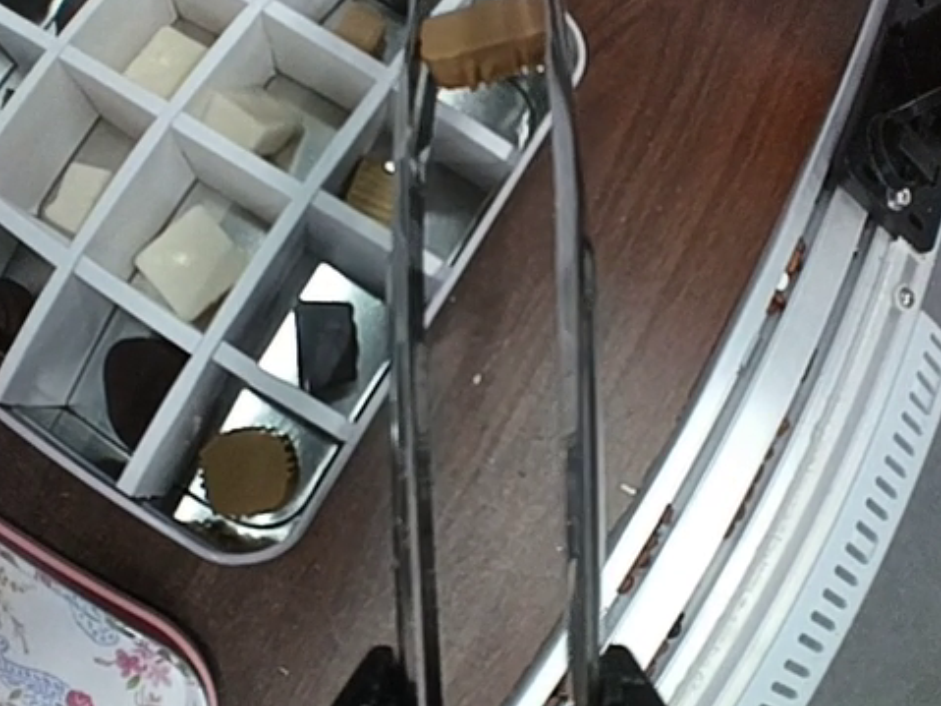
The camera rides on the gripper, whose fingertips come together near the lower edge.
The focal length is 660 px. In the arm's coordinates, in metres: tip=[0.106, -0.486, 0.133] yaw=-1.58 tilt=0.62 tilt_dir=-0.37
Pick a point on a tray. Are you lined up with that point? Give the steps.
Tray: at (16, 128)
Where the gripper would land if lowered straight down: (407, 545)
Offset right in the picture ≈ -0.124 m
Offset up in the picture ≈ 0.118 m
Picture right, in the arm's axes = (cos(yaw), sin(yaw)) = (cos(-1.58), sin(-1.58)) = (-0.009, -1.000)
Picture up, in the arm's axes = (-sin(yaw), cos(yaw)) = (1.000, -0.009)
Move = offset right × picture right + offset up × picture up = -0.124 × (-0.009, -1.000) + 0.118 × (1.000, -0.009) = (0.119, 0.123) m
Goal = tip + move = (0.106, -0.486) + (0.119, 0.123) = (0.225, -0.363) m
Distance to move = √(0.119² + 0.123²) = 0.171 m
Lined up (within 0.02 m)? 0.171 ≥ 0.02, so no
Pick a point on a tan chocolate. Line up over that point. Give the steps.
Tan chocolate: at (480, 44)
Where the gripper would land if lowered straight down: (407, 545)
Offset right in the picture ≈ -0.003 m
Offset up in the picture ≈ 0.106 m
Picture right, in the arm's axes = (cos(yaw), sin(yaw)) = (cos(-1.58), sin(-1.58)) = (-0.009, -1.000)
Picture up, in the arm's axes = (-sin(yaw), cos(yaw)) = (1.000, -0.009)
Move = offset right × picture right + offset up × picture up = -0.003 × (-0.009, -1.000) + 0.106 × (1.000, -0.009) = (0.106, 0.002) m
Goal = tip + move = (0.106, -0.486) + (0.106, 0.002) = (0.212, -0.484) m
Distance to move = √(0.106² + 0.002²) = 0.106 m
Lined up already (within 0.02 m)? 0.106 ≥ 0.02, so no
